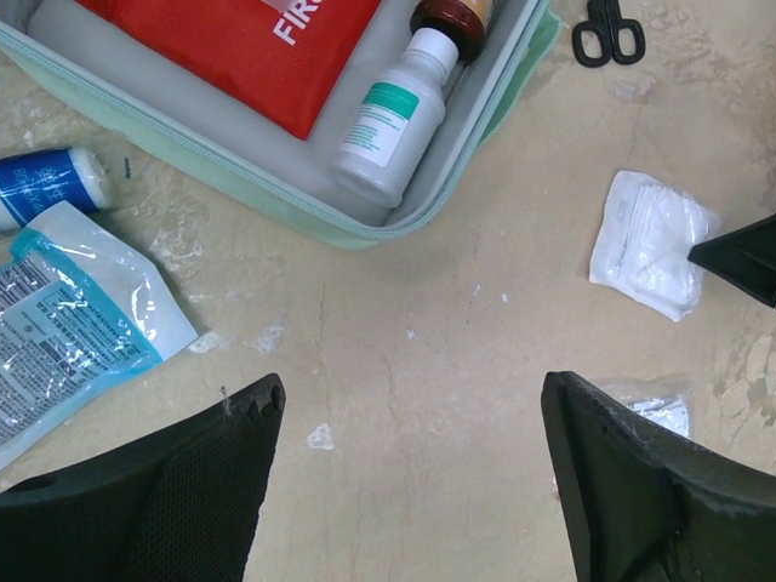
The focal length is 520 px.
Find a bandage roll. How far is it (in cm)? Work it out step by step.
Location: (13, 194)
Opposite edges: (2, 159), (21, 227)
Apparent size = sqrt((21 - 2)^2 + (227 - 159)^2) = 71 px
True size: about 3.1 cm
Distance = focal length * true size / apparent size = 520 * 3.1 / 71 = 22.7 cm
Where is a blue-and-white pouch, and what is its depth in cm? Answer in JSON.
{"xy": [26, 327], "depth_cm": 25.1}
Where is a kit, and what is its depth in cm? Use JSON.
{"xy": [292, 200], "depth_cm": 23.0}
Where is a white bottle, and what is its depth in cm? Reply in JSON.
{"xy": [389, 121], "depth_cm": 27.6}
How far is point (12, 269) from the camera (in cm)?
24.7
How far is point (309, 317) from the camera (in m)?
0.317
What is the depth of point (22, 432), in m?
0.259
